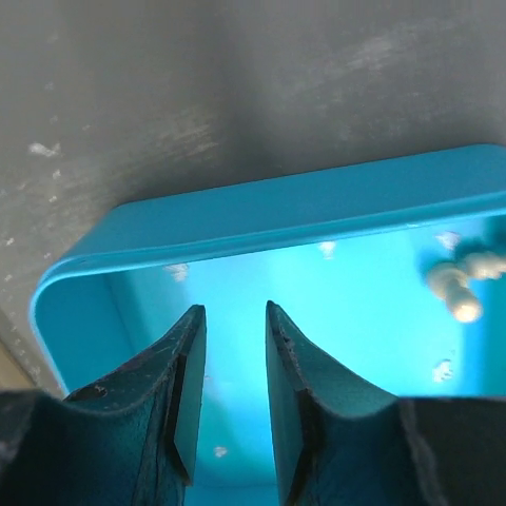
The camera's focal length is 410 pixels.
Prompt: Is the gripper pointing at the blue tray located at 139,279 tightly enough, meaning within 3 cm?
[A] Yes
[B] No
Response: B

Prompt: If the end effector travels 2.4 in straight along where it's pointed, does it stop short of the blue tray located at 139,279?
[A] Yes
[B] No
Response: B

